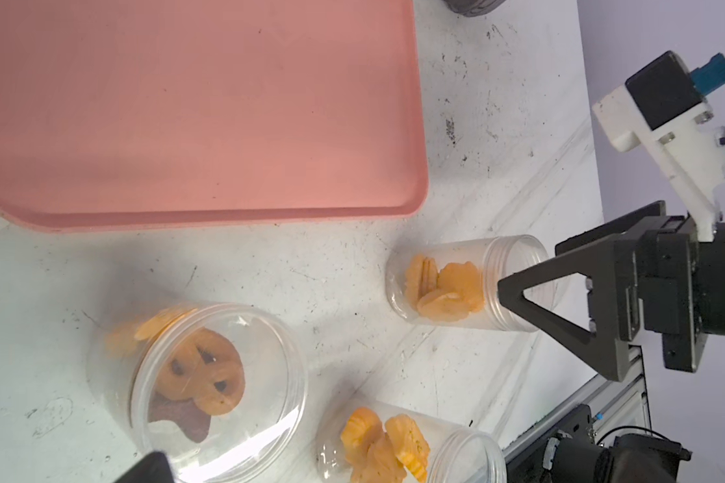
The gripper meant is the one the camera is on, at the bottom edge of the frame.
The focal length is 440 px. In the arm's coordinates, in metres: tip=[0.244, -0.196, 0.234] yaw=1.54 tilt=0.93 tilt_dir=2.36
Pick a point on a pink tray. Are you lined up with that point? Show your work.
Pink tray: pixel (191, 58)
Where the gripper would land if it went straight down: (145, 371)
Offset right in the image ≈ 0.010 m
Offset up in the image ≈ 0.182 m
Image right, in the arm's axes = (cos(yaw), sin(yaw)) = (cos(1.54), sin(1.54)) = (0.031, 1.000)
Image up, in the arm's axes = (-sin(yaw), cos(yaw)) = (-1.000, 0.031)
Move = offset right · image right + offset up · image up = 0.010 · (0.031, 1.000) + 0.182 · (-1.000, 0.031) = (-0.182, 0.016) m
Target = tip + move = (0.244, -0.196) + (-0.182, 0.016) = (0.062, -0.180) m
Length of the move = √((-0.182)² + 0.016²) = 0.183 m
Lined up (within 0.02 m)? 0.183 ≥ 0.02, so no
